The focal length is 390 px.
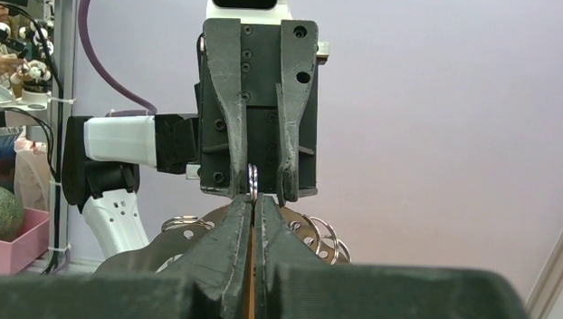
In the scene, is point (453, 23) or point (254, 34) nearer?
point (254, 34)

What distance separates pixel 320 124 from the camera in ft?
2.387

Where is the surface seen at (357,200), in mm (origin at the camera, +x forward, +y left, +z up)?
(780, -149, -81)

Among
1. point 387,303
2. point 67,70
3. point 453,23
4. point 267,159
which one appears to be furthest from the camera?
point 453,23

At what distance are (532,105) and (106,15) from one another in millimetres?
788

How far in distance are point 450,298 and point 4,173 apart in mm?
1007

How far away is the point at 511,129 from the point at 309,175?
2.259 feet

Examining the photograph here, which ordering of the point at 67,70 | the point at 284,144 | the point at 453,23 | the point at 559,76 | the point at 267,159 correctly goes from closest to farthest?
the point at 284,144
the point at 267,159
the point at 67,70
the point at 453,23
the point at 559,76

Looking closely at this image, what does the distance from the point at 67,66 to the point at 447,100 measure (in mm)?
677

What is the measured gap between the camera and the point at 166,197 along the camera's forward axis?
739 millimetres

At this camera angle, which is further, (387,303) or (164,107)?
(164,107)

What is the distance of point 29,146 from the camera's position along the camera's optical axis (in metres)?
0.763

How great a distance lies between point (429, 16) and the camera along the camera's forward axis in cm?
68.9

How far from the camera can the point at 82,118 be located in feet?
1.586

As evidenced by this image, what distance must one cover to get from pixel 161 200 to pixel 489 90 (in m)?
0.648

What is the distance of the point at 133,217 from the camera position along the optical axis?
507mm

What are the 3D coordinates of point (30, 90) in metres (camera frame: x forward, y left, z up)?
(0.624, 0.426, 0.117)

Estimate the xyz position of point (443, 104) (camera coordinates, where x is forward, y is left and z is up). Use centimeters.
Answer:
(73.9, -29.7, 10.1)

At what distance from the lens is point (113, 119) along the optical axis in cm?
44.9

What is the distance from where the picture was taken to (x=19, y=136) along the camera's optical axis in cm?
77.4

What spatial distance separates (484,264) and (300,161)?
787 mm

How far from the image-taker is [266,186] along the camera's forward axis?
8.43 inches

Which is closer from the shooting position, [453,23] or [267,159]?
[267,159]
